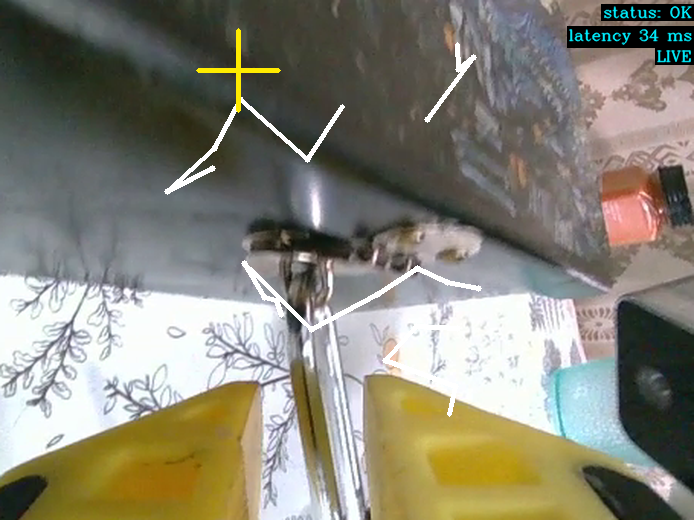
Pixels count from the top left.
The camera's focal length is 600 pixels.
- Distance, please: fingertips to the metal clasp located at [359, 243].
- 28 mm
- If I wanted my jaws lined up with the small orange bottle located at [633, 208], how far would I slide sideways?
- 211 mm to the right
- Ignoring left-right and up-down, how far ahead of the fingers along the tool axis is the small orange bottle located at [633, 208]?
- 269 mm
